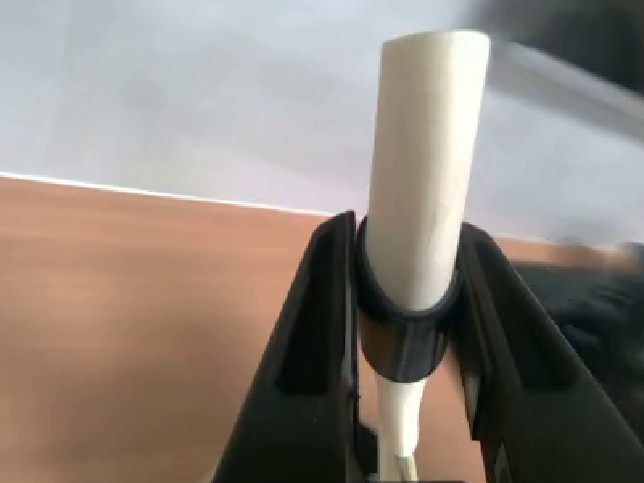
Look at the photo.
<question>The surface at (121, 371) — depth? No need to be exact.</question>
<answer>Approx. 52 cm</answer>
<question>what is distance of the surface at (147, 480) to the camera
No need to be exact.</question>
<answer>Approx. 46 cm</answer>
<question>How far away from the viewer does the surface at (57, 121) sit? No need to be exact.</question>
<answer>Approx. 61 cm</answer>
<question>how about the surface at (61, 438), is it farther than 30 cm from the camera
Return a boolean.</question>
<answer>True</answer>
